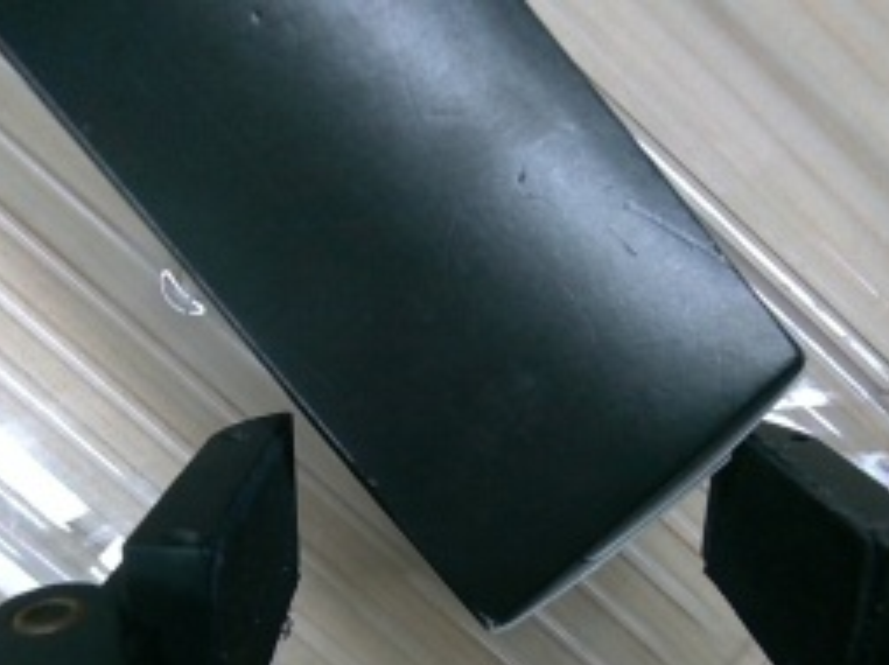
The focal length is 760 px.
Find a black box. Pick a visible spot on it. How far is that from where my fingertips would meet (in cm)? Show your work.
Where the fingertips would meet: at (496, 463), depth ≈ 11.2 cm
Black box: at (397, 264), depth ≈ 9.2 cm
Ahead = object depth - fingertip depth = 9.2 - 11.2 = -2.0 cm
Right of the fingertips ≈ -1.4 cm
Down from the fingertips ≈ -2.5 cm
Total distance = sqrt(ahead^2 + right^2 + down^2) = sqrt((-2.0)^2 + (-1.4)^2 + (-2.5)^2) = 3.5 cm
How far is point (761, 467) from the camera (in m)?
0.09
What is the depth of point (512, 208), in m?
0.09
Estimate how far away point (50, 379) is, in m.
0.14
